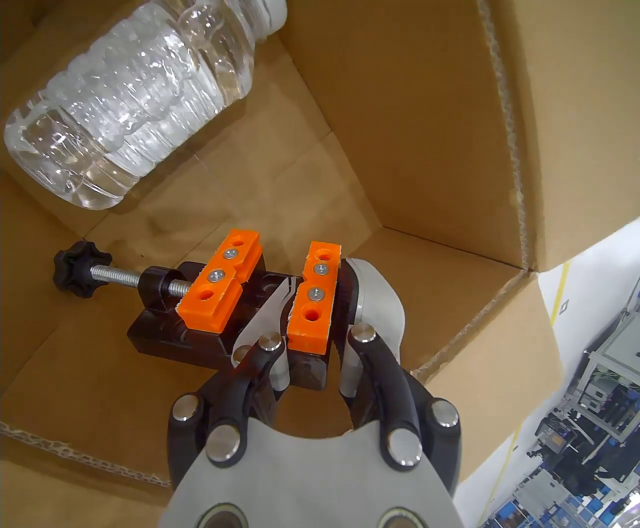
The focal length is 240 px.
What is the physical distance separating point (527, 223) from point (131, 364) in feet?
0.821

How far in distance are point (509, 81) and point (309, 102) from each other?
170mm

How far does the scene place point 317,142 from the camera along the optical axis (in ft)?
0.767

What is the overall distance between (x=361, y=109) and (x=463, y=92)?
0.274 ft

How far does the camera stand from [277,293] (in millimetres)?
110

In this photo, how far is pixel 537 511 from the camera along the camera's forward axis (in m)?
3.498

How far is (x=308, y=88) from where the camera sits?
0.698ft

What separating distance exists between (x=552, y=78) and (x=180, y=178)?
239mm

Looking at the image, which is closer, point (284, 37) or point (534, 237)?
point (534, 237)

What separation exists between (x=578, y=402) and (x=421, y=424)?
17.443 feet

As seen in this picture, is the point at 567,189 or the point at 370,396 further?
the point at 567,189

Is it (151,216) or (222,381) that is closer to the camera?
(222,381)

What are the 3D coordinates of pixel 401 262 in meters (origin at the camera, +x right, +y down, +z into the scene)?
(0.075, -0.002, 0.216)

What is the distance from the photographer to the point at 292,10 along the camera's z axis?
0.159 m

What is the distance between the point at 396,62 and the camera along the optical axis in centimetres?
12.6

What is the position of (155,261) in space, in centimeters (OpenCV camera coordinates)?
(-14.3, -0.5, 21.0)

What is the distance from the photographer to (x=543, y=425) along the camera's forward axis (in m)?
3.368

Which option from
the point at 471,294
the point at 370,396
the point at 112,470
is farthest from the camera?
the point at 471,294

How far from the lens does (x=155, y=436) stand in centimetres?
13.1

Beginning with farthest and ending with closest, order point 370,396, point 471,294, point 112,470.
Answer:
point 471,294 > point 112,470 > point 370,396

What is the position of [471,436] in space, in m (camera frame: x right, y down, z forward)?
(0.102, 0.112, 0.157)

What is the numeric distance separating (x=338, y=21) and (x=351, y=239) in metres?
0.191

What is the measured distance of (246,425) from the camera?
64mm
